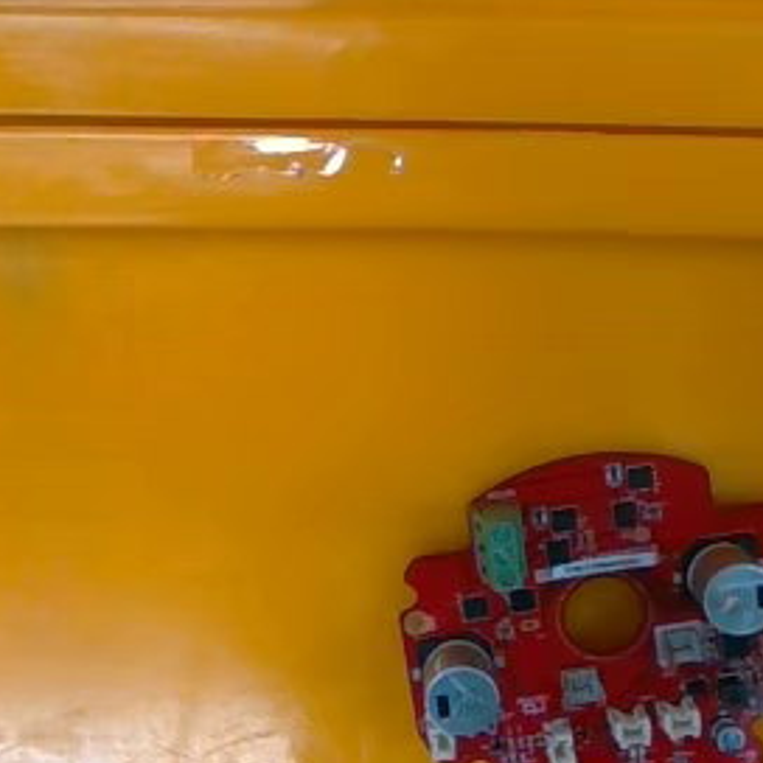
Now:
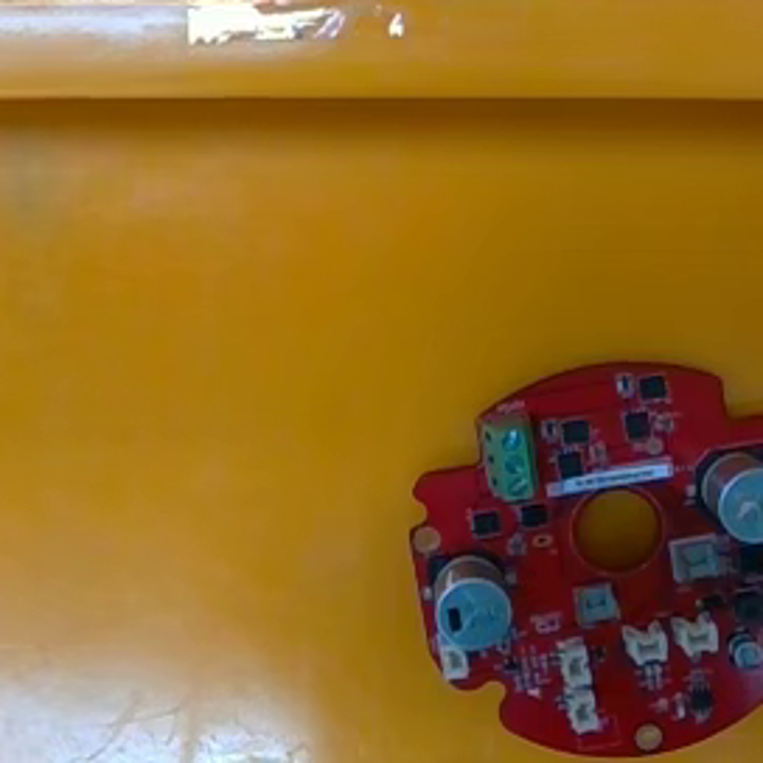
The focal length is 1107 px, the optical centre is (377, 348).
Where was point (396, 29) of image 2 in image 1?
[399, 167]
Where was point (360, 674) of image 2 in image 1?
[349, 749]
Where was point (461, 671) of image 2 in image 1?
[449, 753]
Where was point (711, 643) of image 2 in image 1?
[694, 728]
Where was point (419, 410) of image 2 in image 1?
[411, 496]
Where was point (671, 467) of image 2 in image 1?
[658, 555]
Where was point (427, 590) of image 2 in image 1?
[416, 672]
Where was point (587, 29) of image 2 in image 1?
[584, 170]
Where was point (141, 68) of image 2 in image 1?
[145, 200]
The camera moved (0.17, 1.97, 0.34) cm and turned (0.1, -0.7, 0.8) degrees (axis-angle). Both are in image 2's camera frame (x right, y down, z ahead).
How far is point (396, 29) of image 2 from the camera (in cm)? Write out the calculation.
Match in image 1: (399, 167)
Lens distortion: small
With the camera's turn undone = (399, 167) rotated by (-0.1, 0.7, -0.8) degrees = (410, 169)
Parallax in y = 169 - 29 = 140 px
Pixels from centre = 169 - 348 = -179 px
Depth = (focal length × move down - pixels from centre × move ahead) / parallax = (1107 × 1.97 - (-179) × 0.34) / 140 = (2180.79 - (-60.86)) / 140 = 2241.65 / 140 = 16.0 cm
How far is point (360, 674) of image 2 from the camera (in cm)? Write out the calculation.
Match in image 1: (349, 749)
Lens distortion: small
With the camera's turn undone = (349, 749) rotated by (-0.1, 0.7, -0.8) degrees = (368, 751)
Parallax in y = 751 - 674 = 77 px
Pixels from centre = 751 - 348 = 403 px
Depth = (focal length × move down - pixels from centre × move ahead) / parallax = (1107 × 1.97 - 403 × 0.34) / 77 = (2180.79 - 137.02) / 77 = 2043.77 / 77 = 26.5 cm
